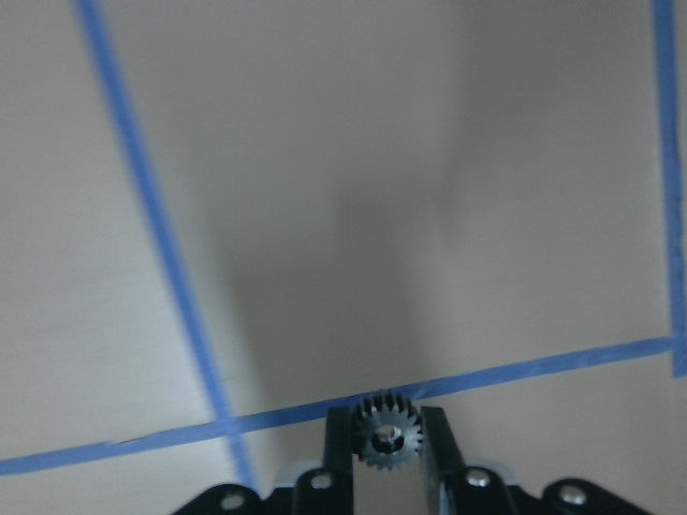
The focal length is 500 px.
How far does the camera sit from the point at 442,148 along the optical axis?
0.232 m

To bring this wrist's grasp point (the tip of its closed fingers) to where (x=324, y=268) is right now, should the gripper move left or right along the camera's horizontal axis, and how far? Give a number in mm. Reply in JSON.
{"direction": "left", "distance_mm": 23}

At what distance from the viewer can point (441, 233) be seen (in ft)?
0.794

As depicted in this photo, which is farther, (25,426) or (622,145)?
(25,426)

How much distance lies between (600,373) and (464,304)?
0.085 metres

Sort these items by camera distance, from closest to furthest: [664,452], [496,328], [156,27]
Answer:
1. [156,27]
2. [496,328]
3. [664,452]

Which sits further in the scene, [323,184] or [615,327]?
[615,327]

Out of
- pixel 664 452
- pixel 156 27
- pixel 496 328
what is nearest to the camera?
pixel 156 27

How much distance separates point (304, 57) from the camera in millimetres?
220

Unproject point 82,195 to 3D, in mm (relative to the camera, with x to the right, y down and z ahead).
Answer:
(-124, -30, 233)

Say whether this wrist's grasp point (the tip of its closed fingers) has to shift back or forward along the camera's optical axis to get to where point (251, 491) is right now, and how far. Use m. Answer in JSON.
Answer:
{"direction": "back", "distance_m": 0.052}

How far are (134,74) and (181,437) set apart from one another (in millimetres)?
183

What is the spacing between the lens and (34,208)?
234 millimetres

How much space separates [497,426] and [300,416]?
107mm

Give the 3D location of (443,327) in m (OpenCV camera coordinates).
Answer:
(0.050, 0.035, 0.255)

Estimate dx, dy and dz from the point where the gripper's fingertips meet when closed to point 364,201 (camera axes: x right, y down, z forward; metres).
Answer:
(-0.004, -0.085, 0.077)

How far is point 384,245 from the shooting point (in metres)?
0.243

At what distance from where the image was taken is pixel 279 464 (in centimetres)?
27.3

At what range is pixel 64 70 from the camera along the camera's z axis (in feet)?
0.717

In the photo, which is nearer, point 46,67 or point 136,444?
point 46,67

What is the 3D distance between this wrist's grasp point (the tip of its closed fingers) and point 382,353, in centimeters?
9.8

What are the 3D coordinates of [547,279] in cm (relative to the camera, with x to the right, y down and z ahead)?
(10.1, 1.0, 25.0)

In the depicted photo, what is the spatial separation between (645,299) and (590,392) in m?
0.056

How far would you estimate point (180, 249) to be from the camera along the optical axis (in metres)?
0.240

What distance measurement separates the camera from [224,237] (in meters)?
0.240

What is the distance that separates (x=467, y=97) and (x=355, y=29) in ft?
0.191

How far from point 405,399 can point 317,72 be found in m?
0.147
